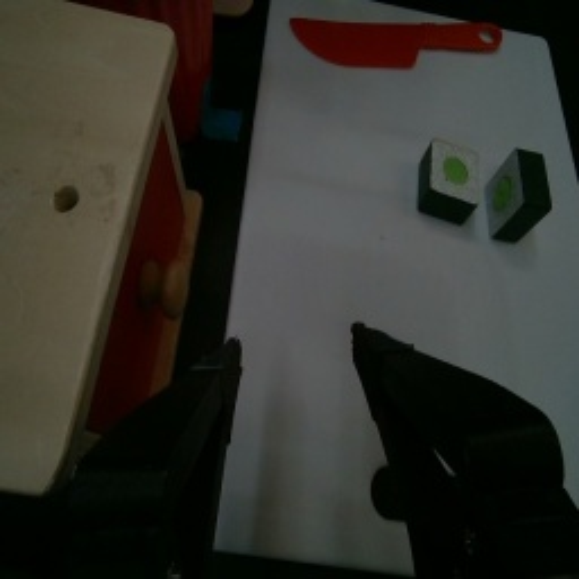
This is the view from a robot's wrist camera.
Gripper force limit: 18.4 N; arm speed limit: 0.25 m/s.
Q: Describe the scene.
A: A dark two-jawed gripper reaches over a pale board in dim light. A red toy knife lies near the far end, with two dark-sided blocks with green centres on the right. On the left is a pale wooden piece of furniture with a red front and a round wooden knob.
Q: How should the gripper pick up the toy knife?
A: Grip it firmly by the handle, keeping the jaws clear of the blade.
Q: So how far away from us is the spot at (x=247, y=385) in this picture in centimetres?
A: approximately 22.3 cm
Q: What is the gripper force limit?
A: The gripper force limit is 18.4 N.
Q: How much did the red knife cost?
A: Can't tell from the photo.
